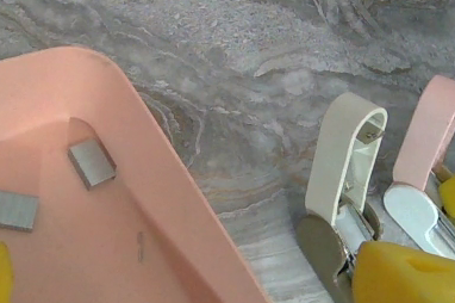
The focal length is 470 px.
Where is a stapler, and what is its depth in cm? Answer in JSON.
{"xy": [341, 222], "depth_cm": 20.4}
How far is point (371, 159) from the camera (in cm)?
19.2
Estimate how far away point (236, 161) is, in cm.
22.9
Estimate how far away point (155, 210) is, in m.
0.193
